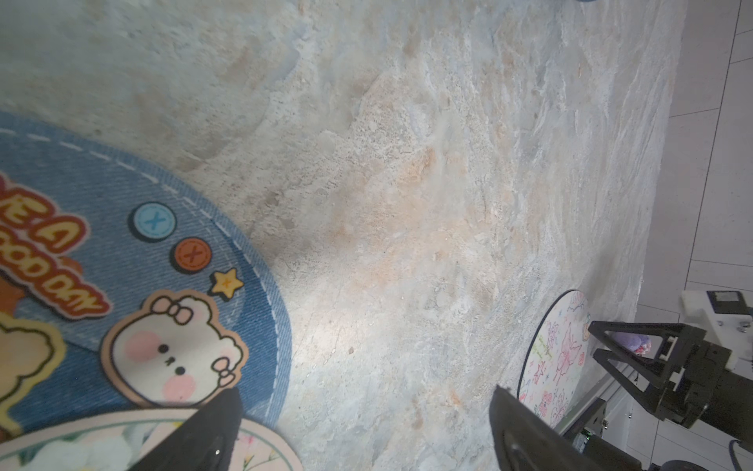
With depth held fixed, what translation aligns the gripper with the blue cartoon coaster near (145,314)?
Left 8.7 cm; up 1.8 cm.
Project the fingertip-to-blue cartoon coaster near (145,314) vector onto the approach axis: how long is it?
1.7 cm.
